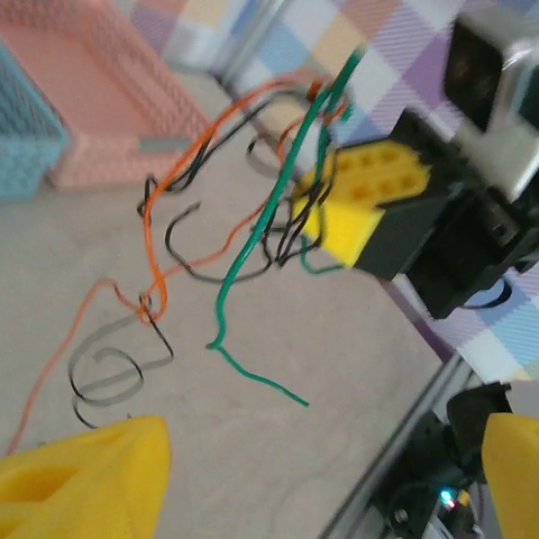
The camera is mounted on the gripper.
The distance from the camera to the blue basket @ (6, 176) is 38.1 cm.
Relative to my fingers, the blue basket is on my left.
